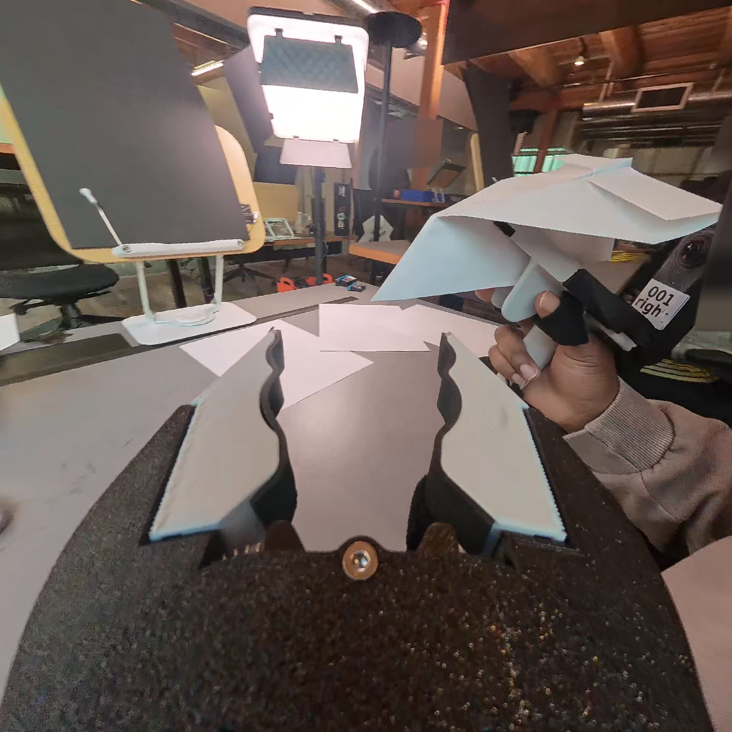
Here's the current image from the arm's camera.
Ranking the point at <118, 157> and the point at <624, 49> by distance from the camera, which comes out farther? Tell me briefly.
The point at <624, 49> is further away.
Ranking the point at <159, 456> and the point at <381, 186> by distance from the camera, which comes out farther? Tell me briefly.
The point at <381, 186> is further away.
Ranking the point at <306, 478> and the point at <173, 9> by distance from the camera, which comes out farther? Tell me briefly.
The point at <173, 9> is further away.
depth from camera for the point at <659, 281>
A rough figure will do. Tell me briefly.
10 in or so.
